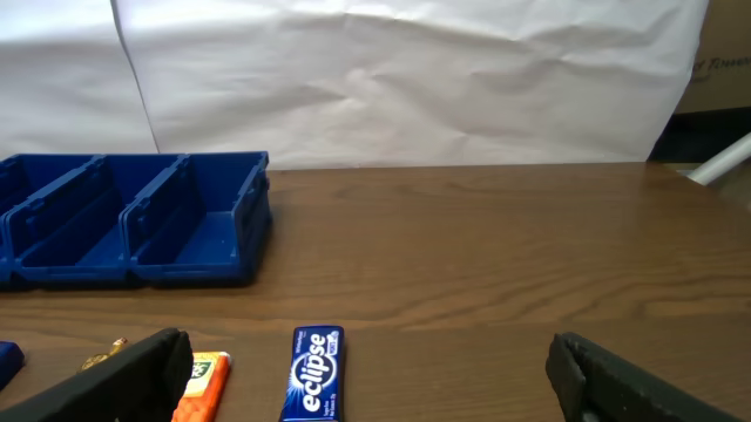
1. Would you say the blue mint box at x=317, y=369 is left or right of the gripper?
Left.
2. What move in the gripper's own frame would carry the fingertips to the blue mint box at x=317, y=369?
0.041 m to the left; 0.145 m down; 0.108 m forward.
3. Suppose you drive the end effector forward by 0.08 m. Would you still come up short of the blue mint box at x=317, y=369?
Yes.
